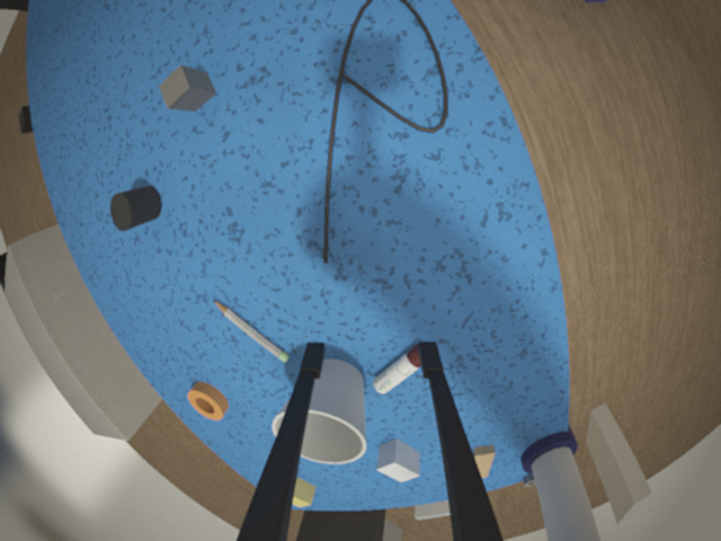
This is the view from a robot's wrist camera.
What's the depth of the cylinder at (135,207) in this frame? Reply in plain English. Depth: 20.5 centimeters.
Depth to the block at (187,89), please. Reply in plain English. Somewhere near 16.1 centimeters.
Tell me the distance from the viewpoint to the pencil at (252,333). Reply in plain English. Estimated at 27.3 centimeters.
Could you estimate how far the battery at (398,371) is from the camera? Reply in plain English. The battery at (398,371) sits about 25.4 centimeters away.
